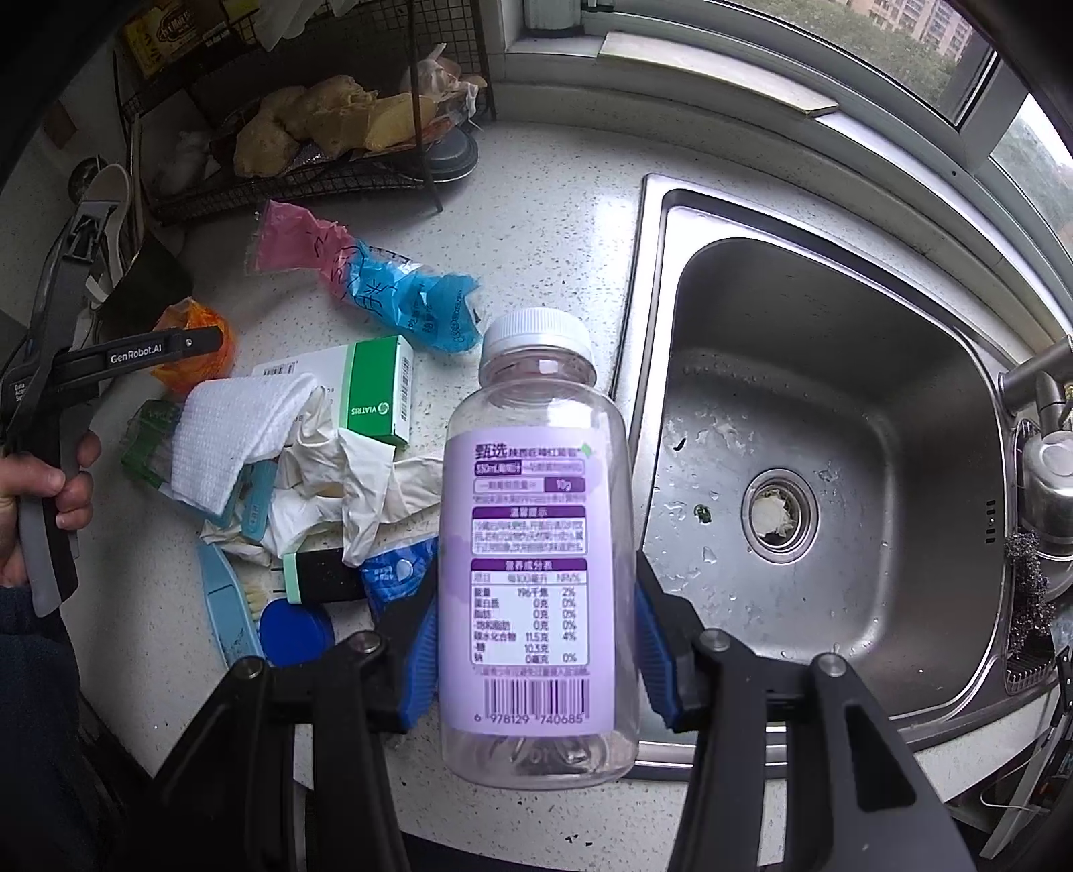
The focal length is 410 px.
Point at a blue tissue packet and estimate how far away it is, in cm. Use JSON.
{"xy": [415, 304], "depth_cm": 21.8}
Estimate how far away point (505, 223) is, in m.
0.255
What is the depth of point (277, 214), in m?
0.191
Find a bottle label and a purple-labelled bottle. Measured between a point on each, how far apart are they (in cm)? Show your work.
Bottle label: at (527, 579), depth ≈ 8.3 cm
Purple-labelled bottle: at (538, 658), depth ≈ 7.8 cm
Gap in the image plane ≈ 1.6 cm
Depth gap = 8.3 − 7.8 = 0.5 cm
Distance = √(gap in the image plane² + depth gap²) = √(1.6² + 0.5²) = 1.7 cm
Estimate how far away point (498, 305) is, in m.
0.236
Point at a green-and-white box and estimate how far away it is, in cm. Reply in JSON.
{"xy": [367, 376], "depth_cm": 19.8}
